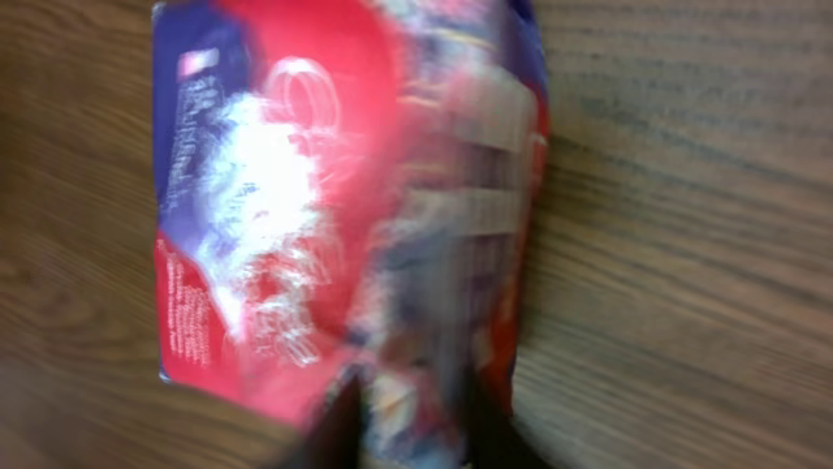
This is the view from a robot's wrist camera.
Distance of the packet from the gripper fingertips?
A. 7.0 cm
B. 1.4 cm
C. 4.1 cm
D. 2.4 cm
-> A
